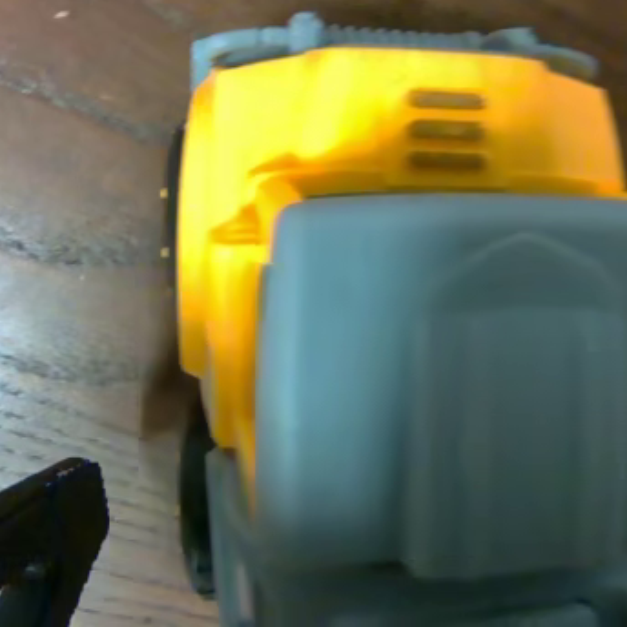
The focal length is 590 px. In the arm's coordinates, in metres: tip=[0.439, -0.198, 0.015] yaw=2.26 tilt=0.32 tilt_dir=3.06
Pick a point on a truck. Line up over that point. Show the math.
Truck: at (425, 336)
Going straight down, the gripper lands at: (338, 447)
Error right in the picture: about -0.006 m (as if seen from straight overhead; perspective puts the point's pixel right of the landing spot)
Error up in the picture: about 0.041 m
Picture right, in the arm's axes = (cos(yaw), sin(yaw)) = (cos(2.26), sin(2.26)) = (-0.636, 0.772)
Picture up, in the arm's axes = (-sin(yaw), cos(yaw)) = (-0.772, -0.636)
Move = error right * picture right + error up * picture up = -0.006 * (-0.636, 0.772) + 0.041 * (-0.772, -0.636) = (-0.028, -0.031) m
New position = tip + move = (0.439, -0.198) + (-0.028, -0.031) = (0.411, -0.229) m
Distance to move = sqrt((-0.028)^2 + (-0.031)^2) = 0.042 m
Lined up before moving (within 0.02 m)? 0.042 >= 0.02, so no
